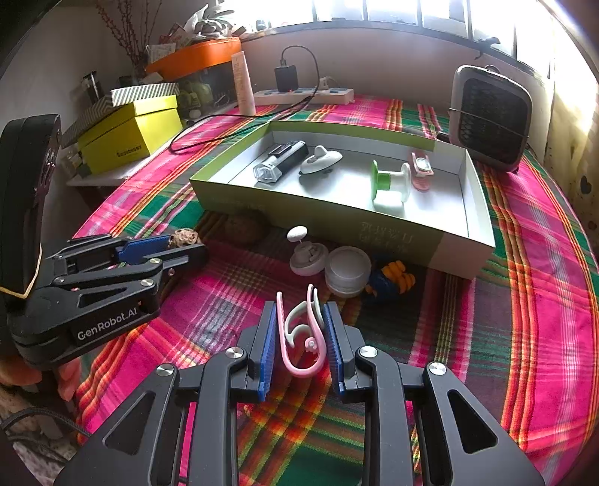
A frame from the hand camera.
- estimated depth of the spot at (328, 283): 13.4 cm
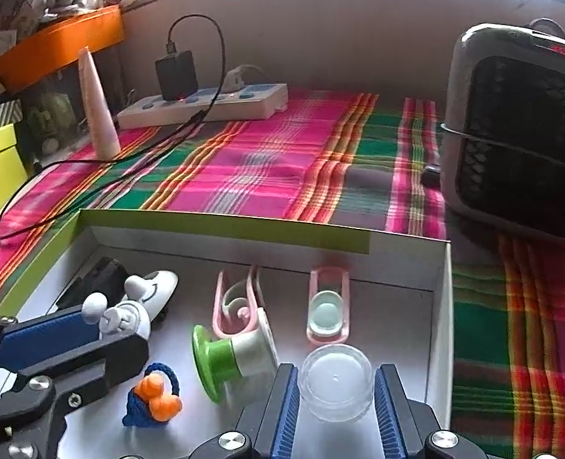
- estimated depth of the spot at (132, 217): 20.9 cm
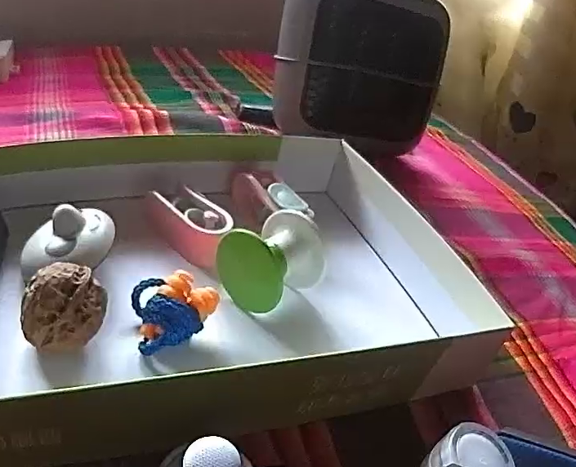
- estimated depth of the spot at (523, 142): 75.8 cm
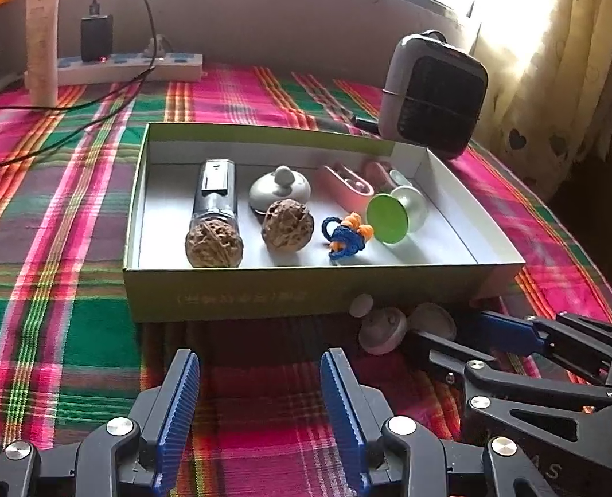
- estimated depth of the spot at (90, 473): 5.3 cm
